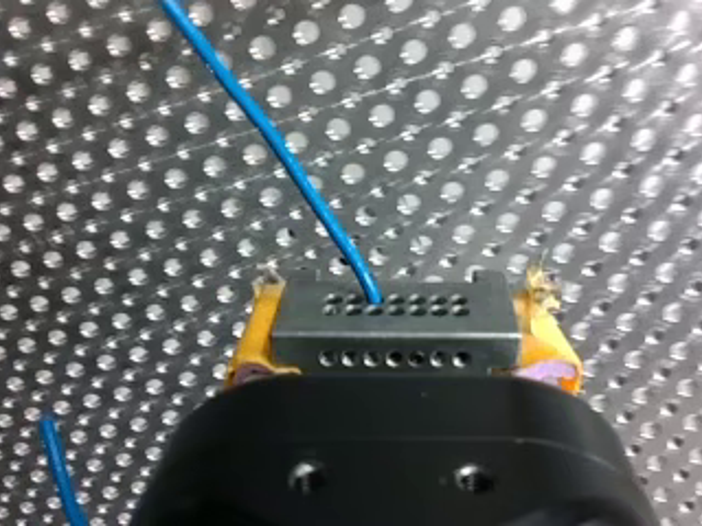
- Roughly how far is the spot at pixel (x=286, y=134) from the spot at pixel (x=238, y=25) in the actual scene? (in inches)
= 1.8
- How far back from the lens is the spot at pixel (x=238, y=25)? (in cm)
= 27.5
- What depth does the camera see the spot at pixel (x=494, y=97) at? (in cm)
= 26.6
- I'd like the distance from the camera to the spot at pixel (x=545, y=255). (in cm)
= 28.7
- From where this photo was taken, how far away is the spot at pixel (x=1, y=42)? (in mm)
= 298
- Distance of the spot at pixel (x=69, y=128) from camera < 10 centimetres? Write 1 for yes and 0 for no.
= 0
